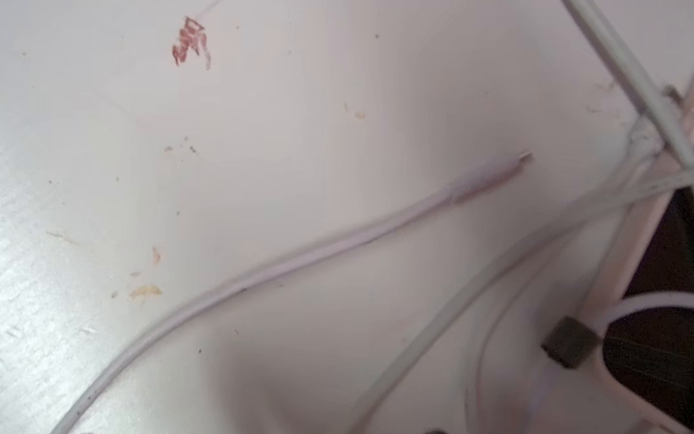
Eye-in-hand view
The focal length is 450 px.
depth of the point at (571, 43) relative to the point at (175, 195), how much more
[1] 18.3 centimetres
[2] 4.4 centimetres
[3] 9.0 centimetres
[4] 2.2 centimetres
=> [2] 4.4 centimetres
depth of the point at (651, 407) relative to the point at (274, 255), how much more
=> 2.4 centimetres
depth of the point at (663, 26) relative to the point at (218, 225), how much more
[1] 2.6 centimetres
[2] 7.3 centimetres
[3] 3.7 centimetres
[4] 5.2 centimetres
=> [4] 5.2 centimetres
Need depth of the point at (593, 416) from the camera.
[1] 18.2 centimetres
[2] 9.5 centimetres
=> [1] 18.2 centimetres
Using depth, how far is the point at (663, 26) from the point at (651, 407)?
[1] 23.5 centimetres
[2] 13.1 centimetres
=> [2] 13.1 centimetres
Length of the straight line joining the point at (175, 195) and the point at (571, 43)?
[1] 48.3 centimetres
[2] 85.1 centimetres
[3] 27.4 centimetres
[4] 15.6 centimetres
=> [4] 15.6 centimetres
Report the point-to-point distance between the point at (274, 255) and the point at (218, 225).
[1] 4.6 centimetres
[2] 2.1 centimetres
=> [2] 2.1 centimetres
